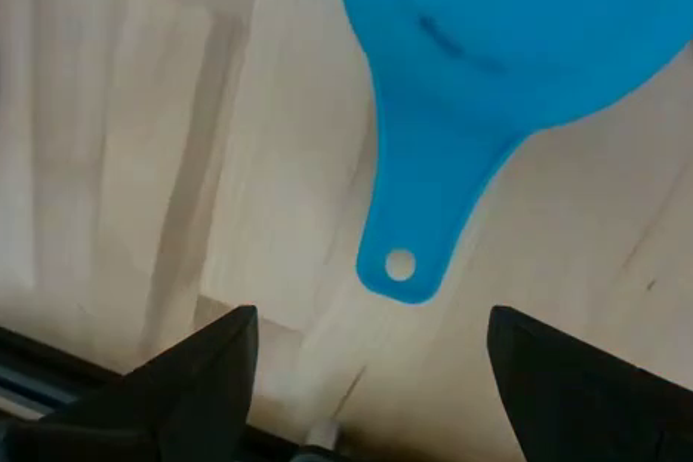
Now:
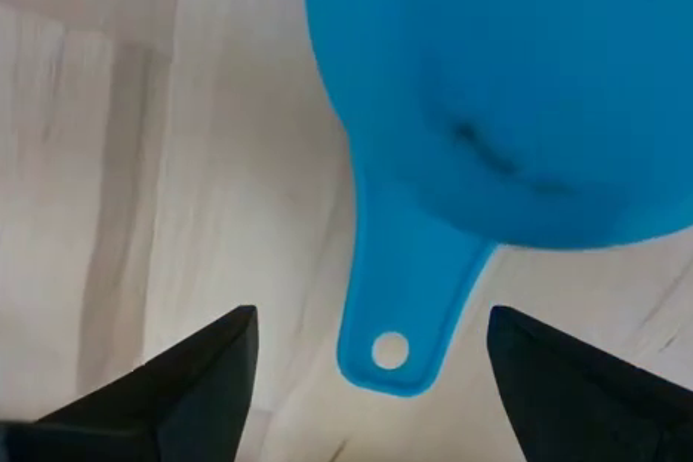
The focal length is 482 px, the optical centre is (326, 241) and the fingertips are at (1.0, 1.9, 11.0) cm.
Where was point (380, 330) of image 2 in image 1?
[393, 246]
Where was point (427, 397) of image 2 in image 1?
[432, 305]
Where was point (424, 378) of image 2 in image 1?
[429, 286]
